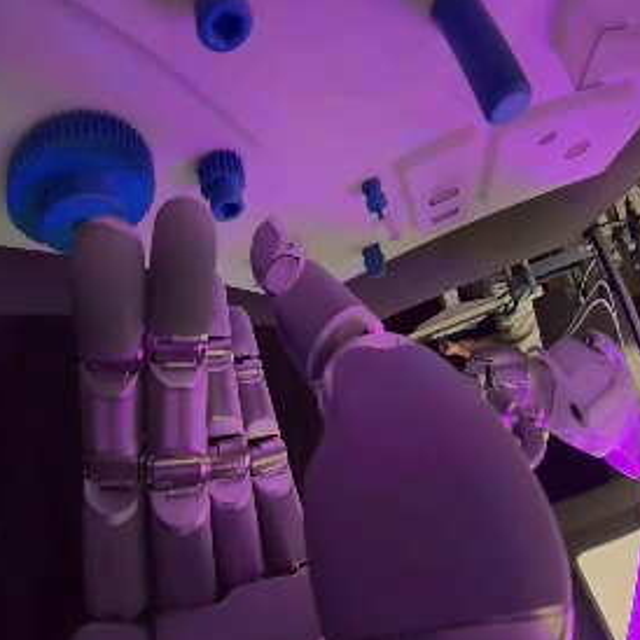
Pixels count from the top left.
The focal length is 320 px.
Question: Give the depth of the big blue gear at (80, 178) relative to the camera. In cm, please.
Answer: 9.3 cm.

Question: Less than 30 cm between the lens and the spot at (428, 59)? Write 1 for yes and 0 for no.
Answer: 1

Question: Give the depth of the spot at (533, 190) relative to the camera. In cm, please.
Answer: 27.2 cm.

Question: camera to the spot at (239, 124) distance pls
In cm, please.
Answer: 12.5 cm.

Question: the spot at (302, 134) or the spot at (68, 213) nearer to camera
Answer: The spot at (68, 213).

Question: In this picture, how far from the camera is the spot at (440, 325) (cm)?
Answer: 159.7 cm.

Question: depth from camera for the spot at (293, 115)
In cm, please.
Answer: 13.0 cm.

